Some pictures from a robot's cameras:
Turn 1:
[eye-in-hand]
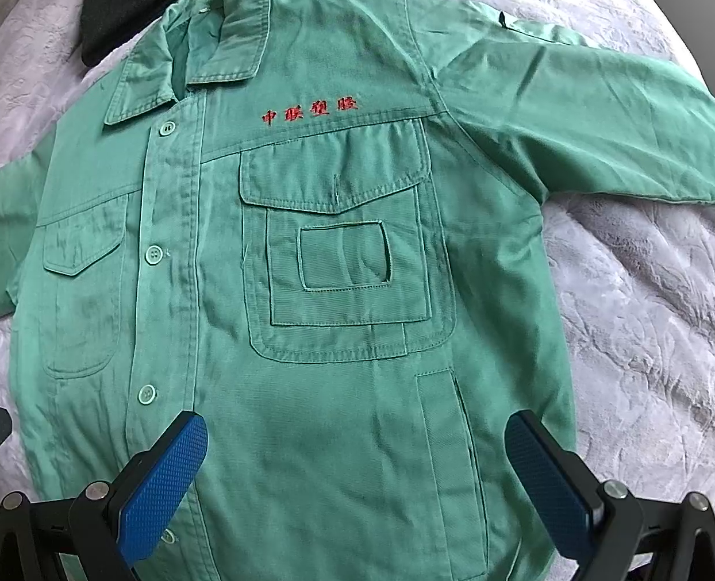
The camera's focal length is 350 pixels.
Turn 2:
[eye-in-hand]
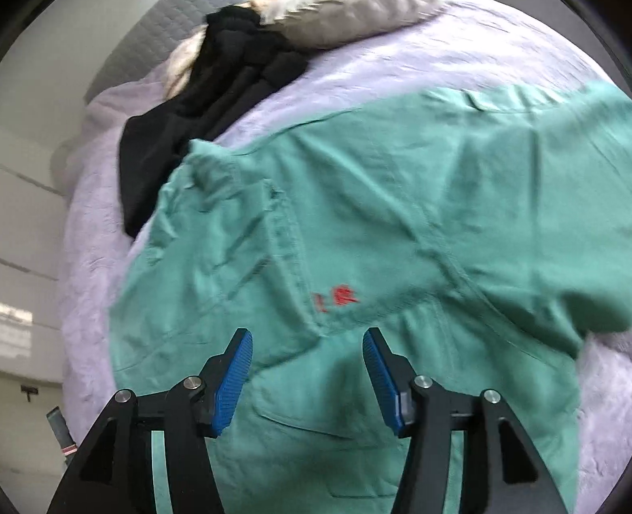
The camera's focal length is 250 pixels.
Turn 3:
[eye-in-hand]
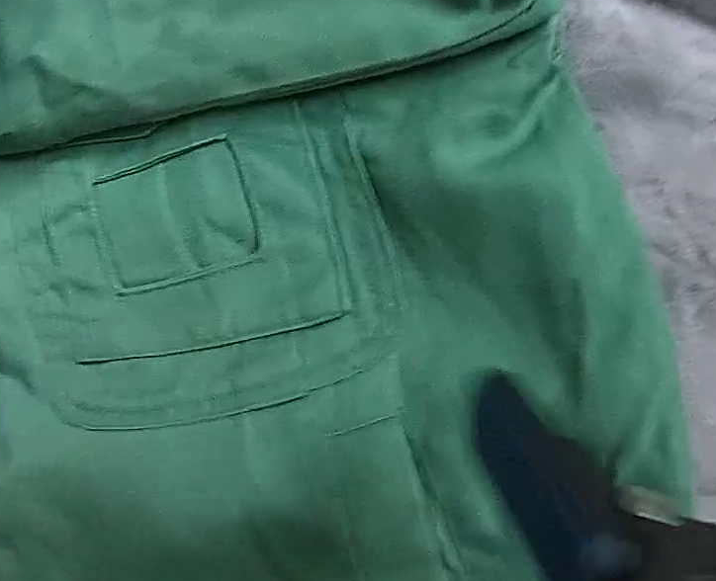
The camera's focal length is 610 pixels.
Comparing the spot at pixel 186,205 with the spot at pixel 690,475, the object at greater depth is the spot at pixel 186,205.
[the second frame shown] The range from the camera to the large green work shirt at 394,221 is 14.8 cm.
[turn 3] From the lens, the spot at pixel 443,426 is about 18.4 cm away.
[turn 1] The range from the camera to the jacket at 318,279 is 25.0 cm.
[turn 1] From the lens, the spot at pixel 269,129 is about 26.6 cm away.
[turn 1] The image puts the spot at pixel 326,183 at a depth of 25.7 cm.
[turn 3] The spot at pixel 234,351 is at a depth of 20.6 cm.
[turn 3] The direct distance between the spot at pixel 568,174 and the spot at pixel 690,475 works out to 10.6 cm.
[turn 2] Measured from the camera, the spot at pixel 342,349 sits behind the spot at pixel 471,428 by 8.1 cm.
